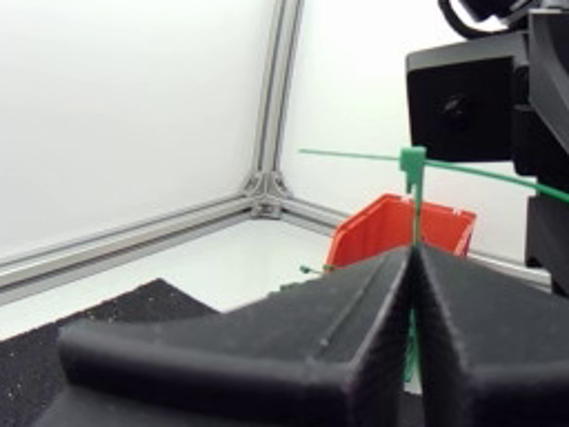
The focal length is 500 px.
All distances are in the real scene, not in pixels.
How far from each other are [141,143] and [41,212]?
0.632ft

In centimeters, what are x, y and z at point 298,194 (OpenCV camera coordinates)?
(2.8, -3.6, 97.5)

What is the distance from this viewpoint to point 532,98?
0.138m

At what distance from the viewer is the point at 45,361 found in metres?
0.446

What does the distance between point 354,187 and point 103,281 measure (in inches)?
18.73

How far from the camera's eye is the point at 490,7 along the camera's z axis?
0.679 ft

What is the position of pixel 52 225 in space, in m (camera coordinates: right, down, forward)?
(-0.316, 0.029, 0.634)

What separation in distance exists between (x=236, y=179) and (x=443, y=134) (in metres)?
0.775

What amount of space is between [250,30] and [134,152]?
308mm

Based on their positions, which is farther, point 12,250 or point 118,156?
point 118,156

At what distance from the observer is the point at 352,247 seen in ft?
2.056

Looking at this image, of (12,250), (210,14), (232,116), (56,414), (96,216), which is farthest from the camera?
(232,116)

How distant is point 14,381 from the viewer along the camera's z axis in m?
0.406

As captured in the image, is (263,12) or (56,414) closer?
(56,414)

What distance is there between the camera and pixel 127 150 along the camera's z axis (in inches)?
28.08

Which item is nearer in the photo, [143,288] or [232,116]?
[143,288]

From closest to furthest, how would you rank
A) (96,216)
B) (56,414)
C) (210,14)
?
(56,414) → (96,216) → (210,14)

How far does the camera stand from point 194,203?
2.861 ft

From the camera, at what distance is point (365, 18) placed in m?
0.819

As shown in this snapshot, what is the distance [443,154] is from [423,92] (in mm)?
28

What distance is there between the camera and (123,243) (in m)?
0.696

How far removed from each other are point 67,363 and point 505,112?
180 millimetres

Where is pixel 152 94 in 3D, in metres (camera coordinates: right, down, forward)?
(-0.202, -0.166, 0.720)
